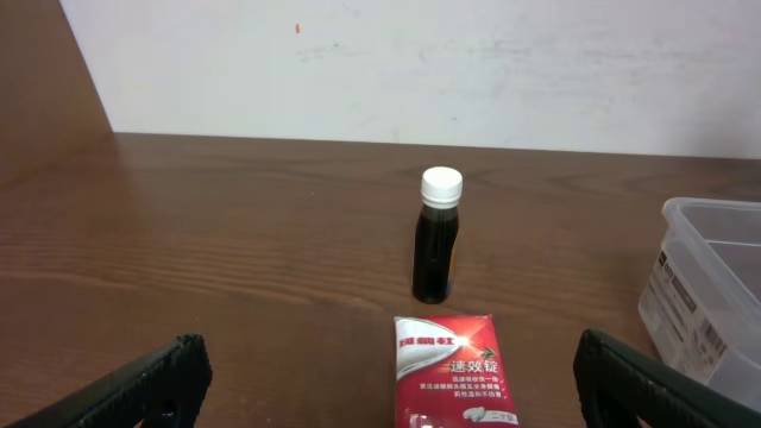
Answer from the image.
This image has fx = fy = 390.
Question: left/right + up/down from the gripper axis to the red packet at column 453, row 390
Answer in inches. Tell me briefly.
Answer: It's 1.6 inches to the right and 4.7 inches down.

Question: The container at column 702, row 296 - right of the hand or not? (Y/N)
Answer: Y.

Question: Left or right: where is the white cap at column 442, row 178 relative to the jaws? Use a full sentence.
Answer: With respect to the fingers, the white cap at column 442, row 178 is located on the right.

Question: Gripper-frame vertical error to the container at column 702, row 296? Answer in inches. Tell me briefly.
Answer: Move 2.7 inches down.

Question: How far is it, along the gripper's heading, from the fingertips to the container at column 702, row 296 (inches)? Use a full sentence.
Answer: The container at column 702, row 296 lies ahead of the gripper tips, along the gripper axis, by 4.3 inches.

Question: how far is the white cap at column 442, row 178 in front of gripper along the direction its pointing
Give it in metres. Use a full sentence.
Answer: The gripper's remaining advance to be level with the white cap at column 442, row 178 is 0.193 metres.

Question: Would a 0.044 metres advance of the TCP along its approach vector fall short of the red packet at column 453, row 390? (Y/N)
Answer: Y.

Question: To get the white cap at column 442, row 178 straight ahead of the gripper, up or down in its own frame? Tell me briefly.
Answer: It's down.

